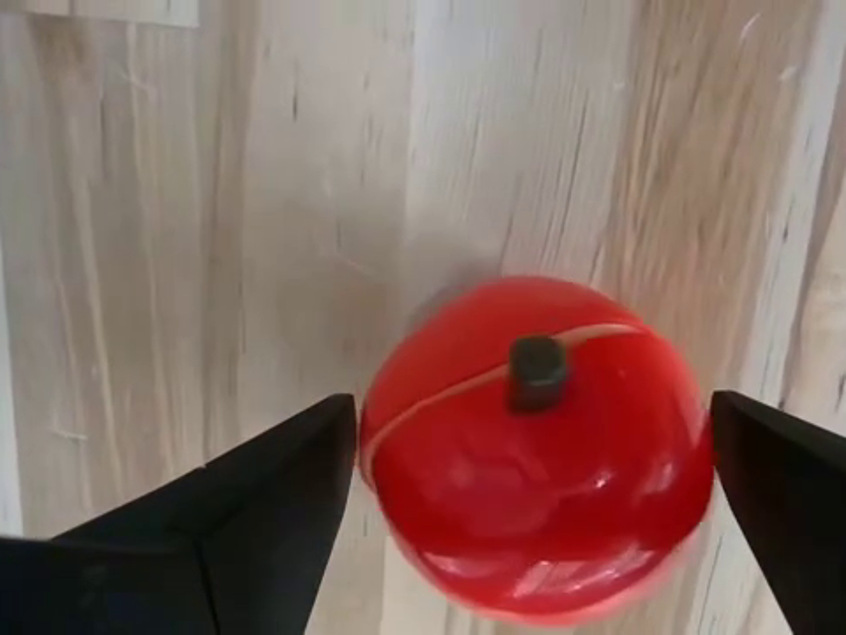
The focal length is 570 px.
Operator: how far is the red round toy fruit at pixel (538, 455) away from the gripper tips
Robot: approximately 2.2 centimetres
